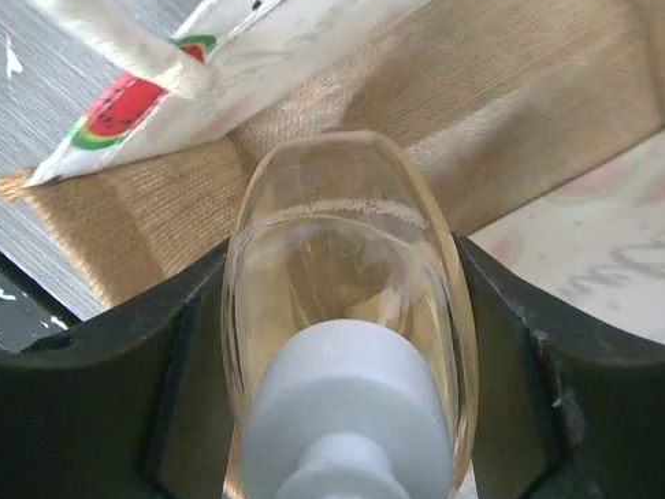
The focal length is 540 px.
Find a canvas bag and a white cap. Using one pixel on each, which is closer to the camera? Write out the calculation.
Canvas bag: pixel (643, 17), depth ≈ 24.1 cm
White cap: pixel (345, 427), depth ≈ 7.8 cm
Comparison: 7.8 < 24.1
Closer to the camera: white cap
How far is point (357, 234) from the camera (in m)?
0.120
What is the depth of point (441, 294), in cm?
11.4
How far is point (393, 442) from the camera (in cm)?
7.8
